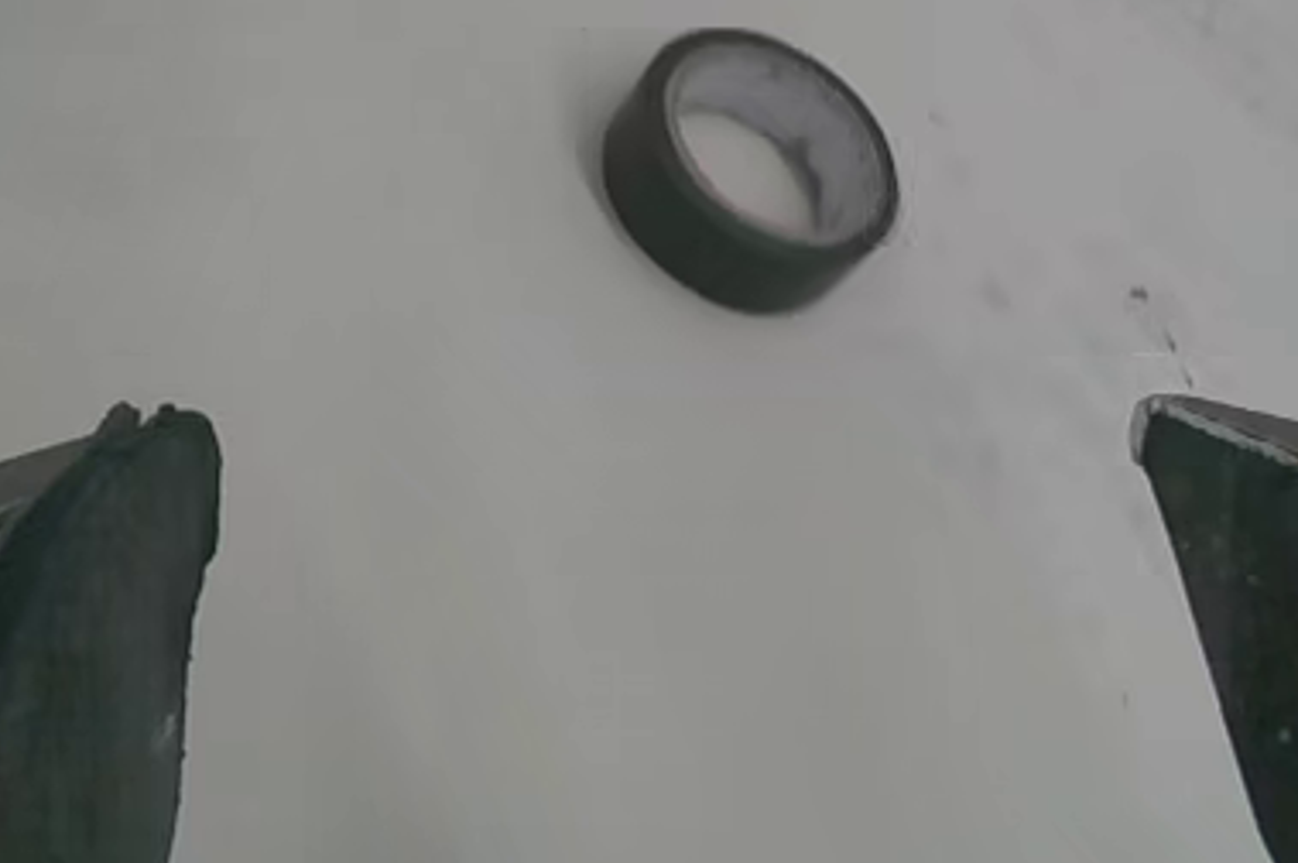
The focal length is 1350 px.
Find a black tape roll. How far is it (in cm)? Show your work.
Pixel: (762, 80)
Endpoints: (639, 83), (858, 259)
Apparent span = √((858 - 639)² + (259 - 83)²) = 281 px
Physical span ≈ 4.6 cm
Distance from the camera = focal length · physical span / apparent span = 1350 · 4.6 / 281 = 22.1 cm
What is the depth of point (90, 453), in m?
0.08
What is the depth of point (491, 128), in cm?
22.0
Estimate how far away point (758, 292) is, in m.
0.22
